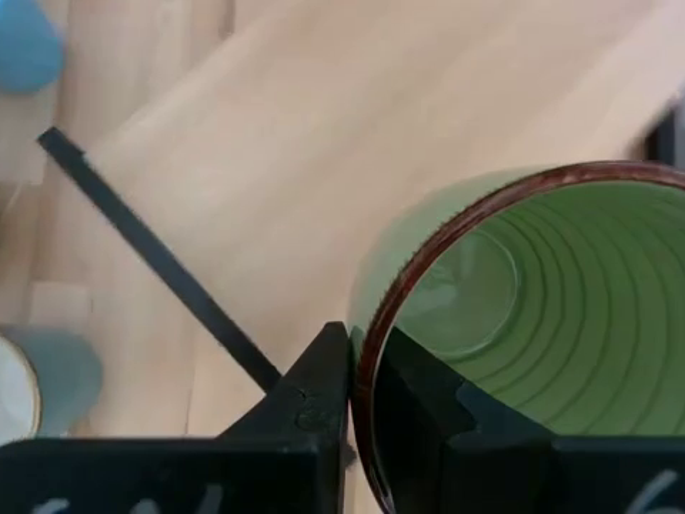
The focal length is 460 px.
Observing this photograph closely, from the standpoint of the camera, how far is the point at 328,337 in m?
0.095

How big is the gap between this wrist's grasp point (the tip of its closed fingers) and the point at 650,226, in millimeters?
75

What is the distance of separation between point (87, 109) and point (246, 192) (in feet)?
0.762

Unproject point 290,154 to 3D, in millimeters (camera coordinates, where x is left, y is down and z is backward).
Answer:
(28, -54, -247)

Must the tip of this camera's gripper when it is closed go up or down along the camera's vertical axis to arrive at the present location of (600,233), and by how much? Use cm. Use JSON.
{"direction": "up", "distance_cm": 2.6}

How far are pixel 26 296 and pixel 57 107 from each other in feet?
0.520

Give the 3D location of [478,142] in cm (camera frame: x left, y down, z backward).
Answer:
(-7.6, -6.4, -26.4)

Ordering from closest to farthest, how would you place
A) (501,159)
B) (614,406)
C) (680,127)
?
(614,406), (501,159), (680,127)

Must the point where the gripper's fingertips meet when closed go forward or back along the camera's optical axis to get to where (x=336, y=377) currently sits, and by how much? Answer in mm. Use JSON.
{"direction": "back", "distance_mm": 34}

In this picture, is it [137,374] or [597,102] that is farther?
[137,374]

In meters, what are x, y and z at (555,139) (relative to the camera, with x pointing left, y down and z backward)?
(-0.122, -0.068, -0.272)

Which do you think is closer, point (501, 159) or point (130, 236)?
point (130, 236)

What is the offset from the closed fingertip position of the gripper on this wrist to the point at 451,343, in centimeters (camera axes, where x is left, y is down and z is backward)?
(-3.5, 1.2, -6.1)

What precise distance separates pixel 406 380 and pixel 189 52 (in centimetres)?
40.1

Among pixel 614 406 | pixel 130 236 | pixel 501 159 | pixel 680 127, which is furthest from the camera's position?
pixel 680 127

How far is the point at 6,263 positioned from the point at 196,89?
24.3 centimetres

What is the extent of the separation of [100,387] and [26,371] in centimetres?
11.6

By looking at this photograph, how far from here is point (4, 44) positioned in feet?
1.001

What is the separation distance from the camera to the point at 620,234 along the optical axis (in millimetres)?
126

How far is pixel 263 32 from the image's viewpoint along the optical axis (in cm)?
25.1

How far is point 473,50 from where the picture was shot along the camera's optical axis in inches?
10.59

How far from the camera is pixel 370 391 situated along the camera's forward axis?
0.086 meters

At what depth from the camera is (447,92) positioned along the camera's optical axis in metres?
0.264

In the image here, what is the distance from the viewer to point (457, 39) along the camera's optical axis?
0.268 meters

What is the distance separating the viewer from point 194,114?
241 mm

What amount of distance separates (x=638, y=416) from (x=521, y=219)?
0.063m

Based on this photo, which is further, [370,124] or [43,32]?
[43,32]
